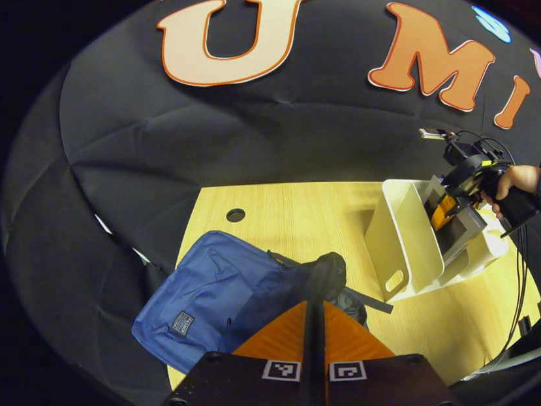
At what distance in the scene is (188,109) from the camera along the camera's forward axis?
461mm

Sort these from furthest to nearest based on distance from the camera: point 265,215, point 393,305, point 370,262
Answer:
point 265,215, point 370,262, point 393,305

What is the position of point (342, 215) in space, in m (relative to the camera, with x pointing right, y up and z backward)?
(0.213, -0.042, -0.595)

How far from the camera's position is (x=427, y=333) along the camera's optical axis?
277 mm

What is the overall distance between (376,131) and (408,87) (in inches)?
7.04

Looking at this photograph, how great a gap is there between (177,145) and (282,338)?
608 millimetres

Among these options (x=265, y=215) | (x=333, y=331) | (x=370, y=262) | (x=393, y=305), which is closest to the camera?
(x=333, y=331)

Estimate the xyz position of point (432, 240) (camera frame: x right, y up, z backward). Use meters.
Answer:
(0.327, -0.081, -0.326)

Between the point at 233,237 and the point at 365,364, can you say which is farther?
the point at 233,237

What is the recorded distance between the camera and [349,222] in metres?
0.57

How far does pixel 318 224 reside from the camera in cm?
57.7

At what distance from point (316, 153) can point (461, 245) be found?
474 millimetres

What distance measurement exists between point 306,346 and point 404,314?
1.397 feet

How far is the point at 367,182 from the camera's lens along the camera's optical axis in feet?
2.29

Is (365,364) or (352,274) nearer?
(365,364)

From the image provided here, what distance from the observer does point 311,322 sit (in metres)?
0.10

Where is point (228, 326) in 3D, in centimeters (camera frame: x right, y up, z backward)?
(-7.9, -22.1, -27.9)

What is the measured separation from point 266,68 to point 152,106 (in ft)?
1.00

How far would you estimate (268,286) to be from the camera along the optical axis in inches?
12.96

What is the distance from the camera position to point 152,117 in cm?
45.4

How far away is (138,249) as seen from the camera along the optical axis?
786 millimetres

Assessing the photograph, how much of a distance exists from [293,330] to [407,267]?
310 millimetres

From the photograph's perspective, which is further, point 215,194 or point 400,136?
point 215,194
